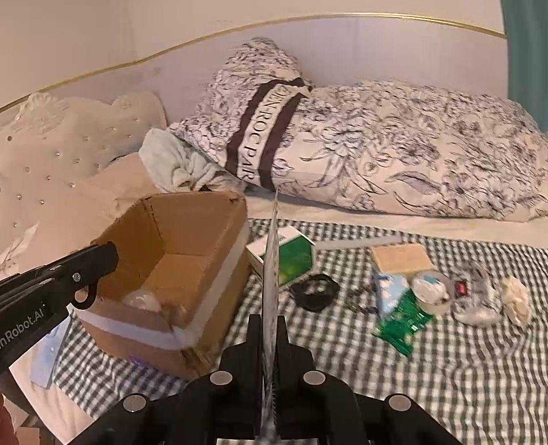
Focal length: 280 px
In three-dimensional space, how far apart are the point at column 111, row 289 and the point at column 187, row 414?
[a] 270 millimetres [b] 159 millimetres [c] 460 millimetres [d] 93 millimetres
[c] 460 millimetres
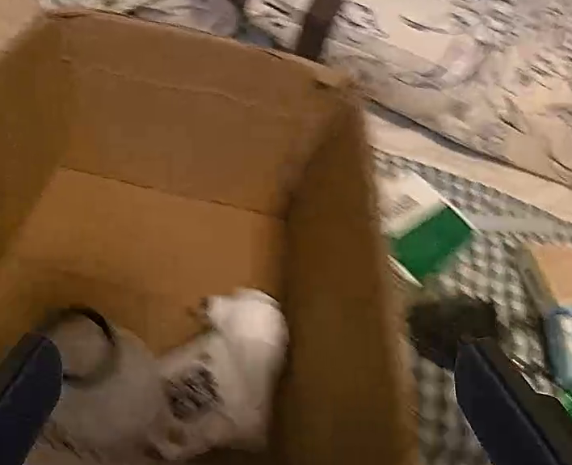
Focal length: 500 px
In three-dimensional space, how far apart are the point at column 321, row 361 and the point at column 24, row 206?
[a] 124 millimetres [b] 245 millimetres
[b] 245 millimetres
